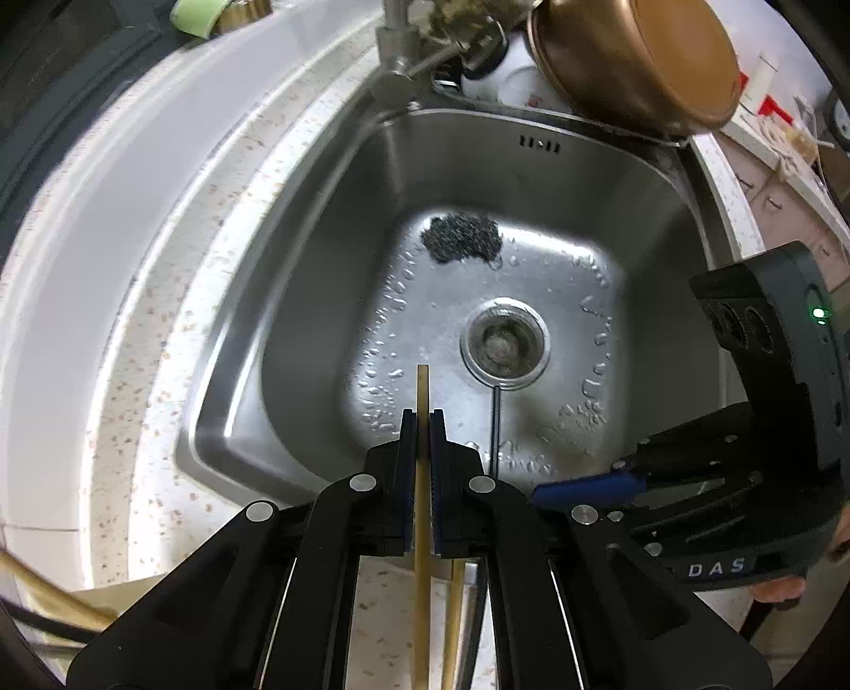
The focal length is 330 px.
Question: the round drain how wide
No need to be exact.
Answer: Around 114 millimetres, I'd say.

